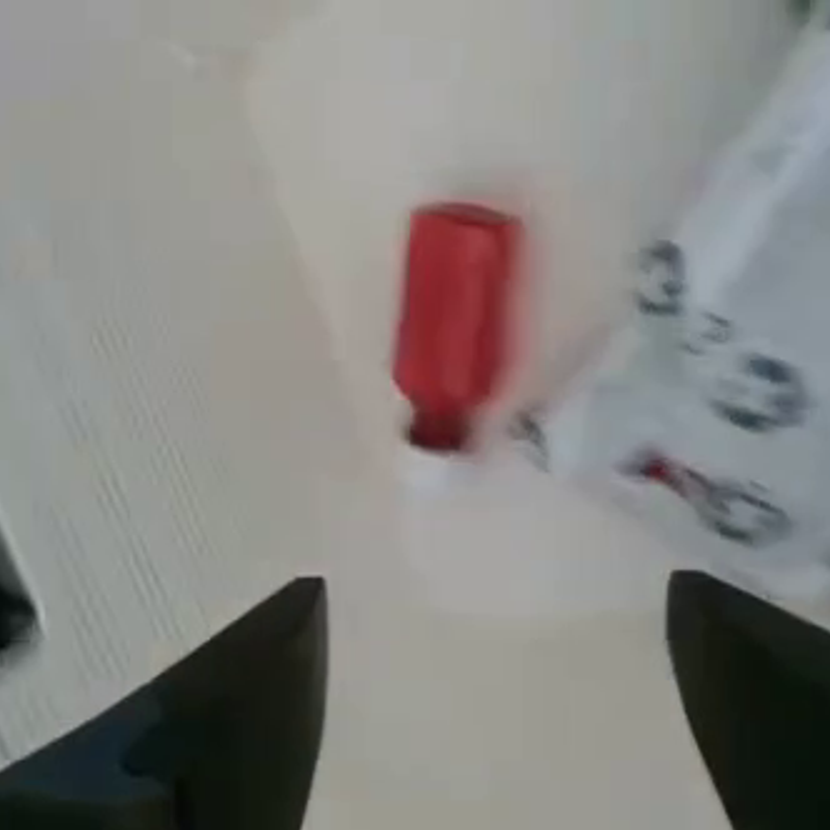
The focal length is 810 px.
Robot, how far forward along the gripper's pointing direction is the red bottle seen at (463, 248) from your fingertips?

About 20.2 cm

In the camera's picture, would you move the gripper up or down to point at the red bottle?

Up

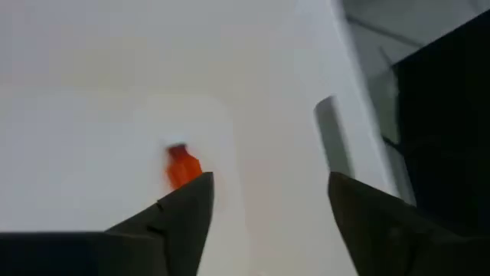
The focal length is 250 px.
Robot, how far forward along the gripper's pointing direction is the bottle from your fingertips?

About 20.5 cm

